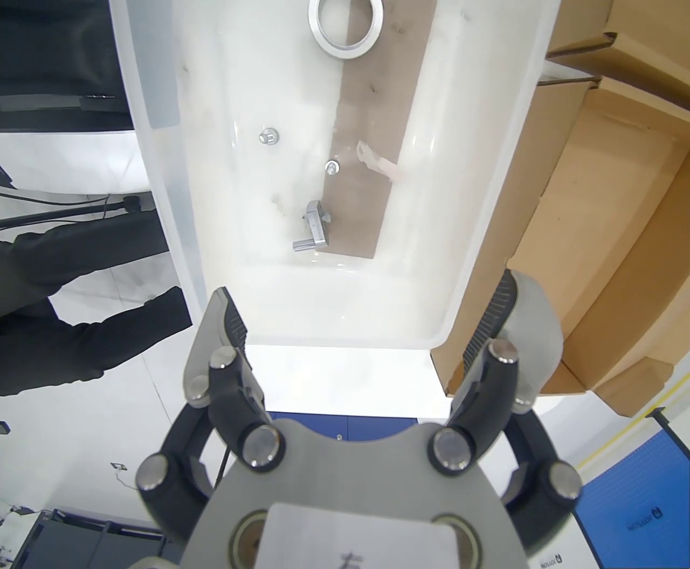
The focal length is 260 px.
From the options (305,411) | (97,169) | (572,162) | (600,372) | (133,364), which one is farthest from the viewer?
(133,364)

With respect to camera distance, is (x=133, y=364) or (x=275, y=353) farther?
(x=133, y=364)

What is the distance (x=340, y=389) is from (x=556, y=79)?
0.43 meters

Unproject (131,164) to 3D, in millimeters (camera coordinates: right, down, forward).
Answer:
(-515, -241, 562)

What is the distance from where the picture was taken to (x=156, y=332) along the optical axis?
797 mm

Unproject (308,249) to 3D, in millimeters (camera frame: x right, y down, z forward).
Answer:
(-46, -20, 268)

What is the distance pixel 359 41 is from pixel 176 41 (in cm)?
13.2

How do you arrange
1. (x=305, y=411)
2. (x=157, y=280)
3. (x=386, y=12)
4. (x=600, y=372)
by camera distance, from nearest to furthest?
(x=386, y=12)
(x=600, y=372)
(x=305, y=411)
(x=157, y=280)

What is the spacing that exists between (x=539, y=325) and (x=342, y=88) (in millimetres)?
206

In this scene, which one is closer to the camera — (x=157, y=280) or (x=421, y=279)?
(x=421, y=279)

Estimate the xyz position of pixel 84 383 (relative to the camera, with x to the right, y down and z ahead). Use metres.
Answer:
(-1.605, 0.681, 1.375)

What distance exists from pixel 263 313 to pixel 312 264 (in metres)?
0.09

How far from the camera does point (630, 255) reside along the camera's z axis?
0.29 meters

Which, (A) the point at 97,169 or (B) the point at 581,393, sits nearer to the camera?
(B) the point at 581,393

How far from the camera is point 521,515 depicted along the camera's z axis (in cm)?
5.7

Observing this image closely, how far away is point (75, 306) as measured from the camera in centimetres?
114.1

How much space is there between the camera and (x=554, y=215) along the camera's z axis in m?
0.26

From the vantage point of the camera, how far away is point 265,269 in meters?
0.28

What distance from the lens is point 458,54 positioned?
7.48 inches

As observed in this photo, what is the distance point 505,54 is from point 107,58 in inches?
28.62

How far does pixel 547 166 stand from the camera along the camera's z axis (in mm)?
180

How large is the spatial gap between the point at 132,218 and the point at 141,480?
90.9 centimetres

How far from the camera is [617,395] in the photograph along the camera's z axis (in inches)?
13.03
